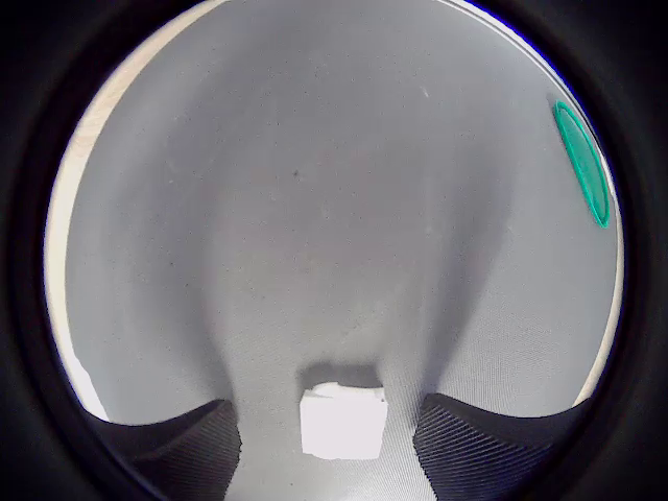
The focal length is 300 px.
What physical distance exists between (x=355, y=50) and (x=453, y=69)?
4.0cm

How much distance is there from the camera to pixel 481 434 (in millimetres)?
43

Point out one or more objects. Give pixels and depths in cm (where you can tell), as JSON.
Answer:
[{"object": "terminal", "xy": [342, 420], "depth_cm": 7.2}, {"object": "green lid", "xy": [581, 161]}]

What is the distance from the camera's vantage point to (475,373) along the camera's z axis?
0.268 ft

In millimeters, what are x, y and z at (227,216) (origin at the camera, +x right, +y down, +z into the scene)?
(-32, -12, 80)

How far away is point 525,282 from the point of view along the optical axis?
0.267 ft

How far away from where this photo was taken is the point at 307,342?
0.264 feet

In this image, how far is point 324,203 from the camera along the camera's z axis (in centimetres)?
8.0

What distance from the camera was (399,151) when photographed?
8.0 centimetres

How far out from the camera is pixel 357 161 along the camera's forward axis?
80 mm

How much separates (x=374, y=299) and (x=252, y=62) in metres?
0.096

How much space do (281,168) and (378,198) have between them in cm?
2.9

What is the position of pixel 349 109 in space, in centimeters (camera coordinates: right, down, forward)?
(0.4, -4.6, 7.9)

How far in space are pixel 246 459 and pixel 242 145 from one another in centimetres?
11.7

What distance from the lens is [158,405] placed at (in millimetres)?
81
